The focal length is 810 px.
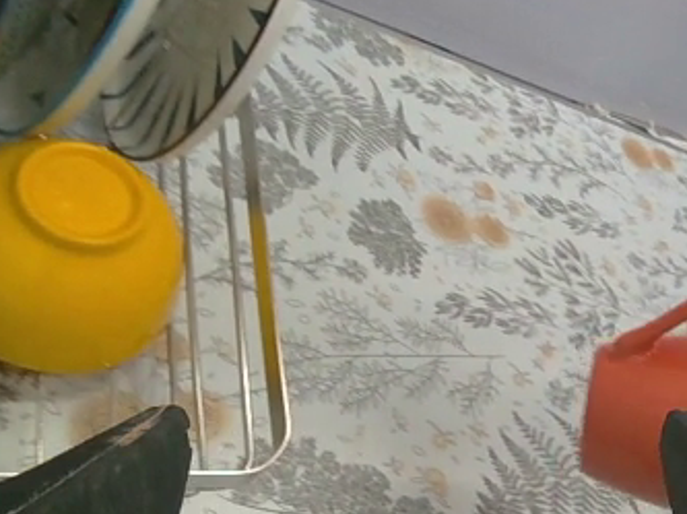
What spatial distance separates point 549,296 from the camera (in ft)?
1.943

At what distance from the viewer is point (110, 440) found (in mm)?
126

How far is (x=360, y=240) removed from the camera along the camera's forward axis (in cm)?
53.1

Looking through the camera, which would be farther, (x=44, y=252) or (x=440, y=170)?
(x=440, y=170)

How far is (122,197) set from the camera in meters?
0.359

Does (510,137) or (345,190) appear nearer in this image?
(345,190)

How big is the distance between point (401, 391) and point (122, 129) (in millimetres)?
211

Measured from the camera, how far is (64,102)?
0.348m

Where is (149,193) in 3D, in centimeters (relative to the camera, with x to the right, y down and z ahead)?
(-8.4, -2.7, 37.2)

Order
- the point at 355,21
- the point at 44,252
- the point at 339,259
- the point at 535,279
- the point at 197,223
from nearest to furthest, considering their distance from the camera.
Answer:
1. the point at 44,252
2. the point at 197,223
3. the point at 339,259
4. the point at 535,279
5. the point at 355,21

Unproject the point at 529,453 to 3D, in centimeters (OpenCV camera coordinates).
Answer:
(11.8, 12.4, 49.8)

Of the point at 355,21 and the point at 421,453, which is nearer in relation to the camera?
the point at 421,453

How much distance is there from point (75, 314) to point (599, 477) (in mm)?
229

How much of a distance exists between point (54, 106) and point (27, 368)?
12.0cm

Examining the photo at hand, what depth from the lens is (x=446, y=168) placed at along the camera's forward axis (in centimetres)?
61.6

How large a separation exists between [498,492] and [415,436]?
2.45 inches

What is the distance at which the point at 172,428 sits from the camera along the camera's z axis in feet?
0.472

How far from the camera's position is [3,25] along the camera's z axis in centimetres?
31.2

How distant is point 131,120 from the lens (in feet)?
1.454

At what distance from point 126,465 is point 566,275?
0.533 meters

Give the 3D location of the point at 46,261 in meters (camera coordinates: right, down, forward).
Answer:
(-0.117, 0.002, 0.336)

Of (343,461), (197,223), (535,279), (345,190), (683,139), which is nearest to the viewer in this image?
(343,461)

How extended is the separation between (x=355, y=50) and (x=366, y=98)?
48mm
